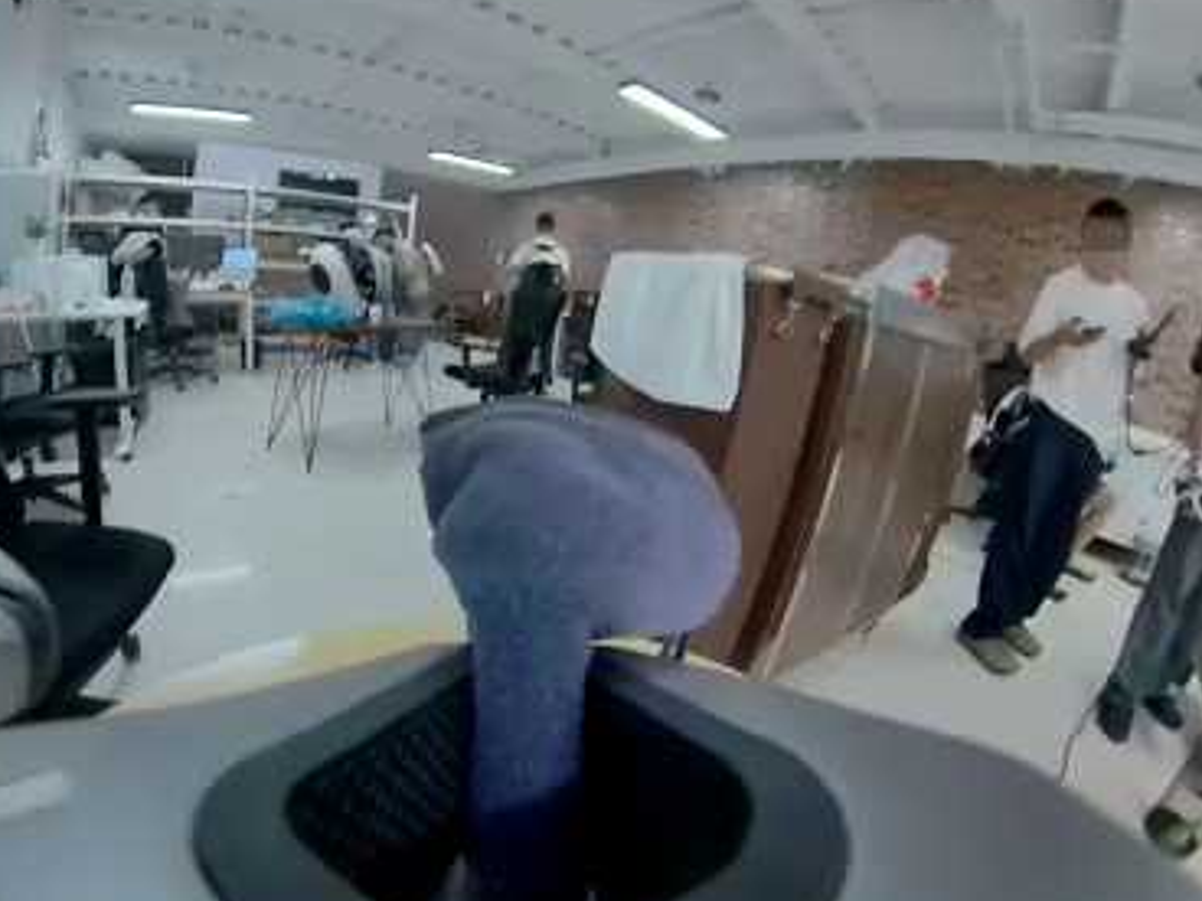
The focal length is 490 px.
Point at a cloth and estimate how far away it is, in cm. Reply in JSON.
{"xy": [667, 331], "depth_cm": 77.4}
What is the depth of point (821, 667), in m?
1.20
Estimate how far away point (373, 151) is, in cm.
507.2
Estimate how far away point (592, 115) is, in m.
4.52
